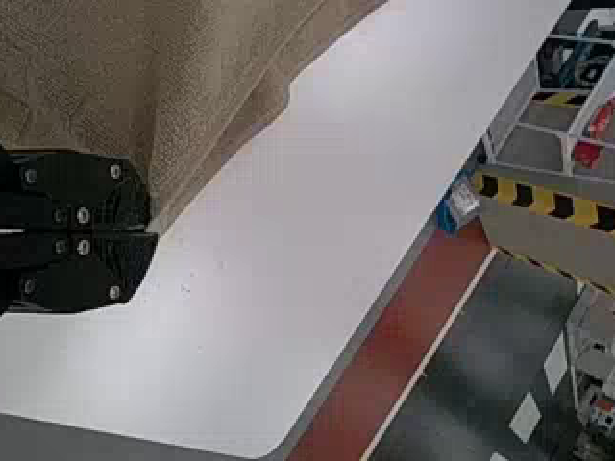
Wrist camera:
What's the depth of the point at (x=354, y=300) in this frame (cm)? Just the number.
53
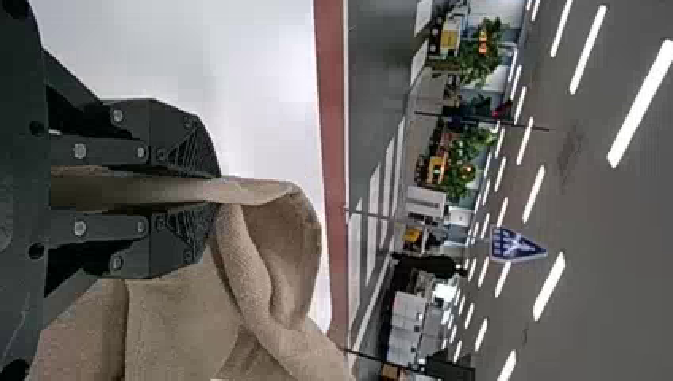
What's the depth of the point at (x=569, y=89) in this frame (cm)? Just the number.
599
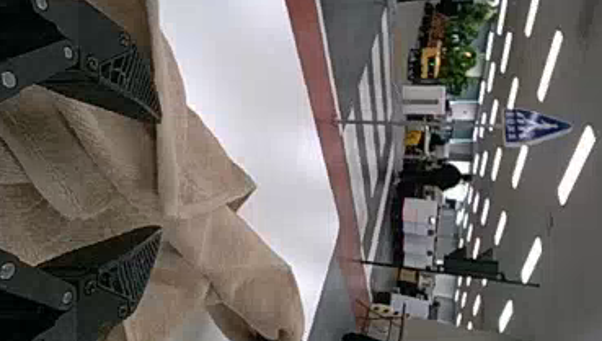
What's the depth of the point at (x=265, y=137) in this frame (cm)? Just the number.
52
